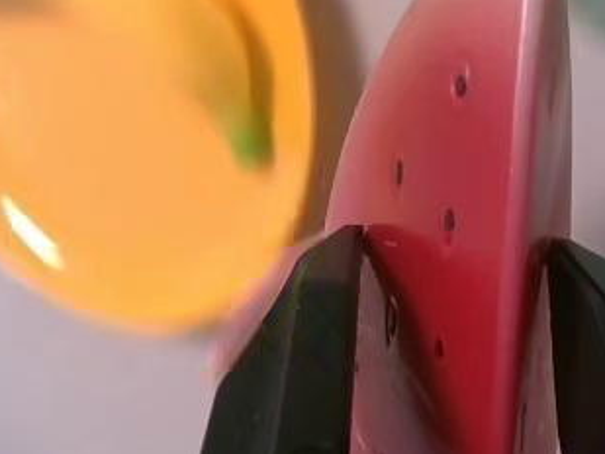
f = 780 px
**Question:** Give me the depth of pixel (570, 317). Use centimetres.
**Answer:** ~10.6 cm.

**Question:** The red watermelon wedge near (457, 255) — depth? Use centimetres.
**Answer:** ~10.6 cm.

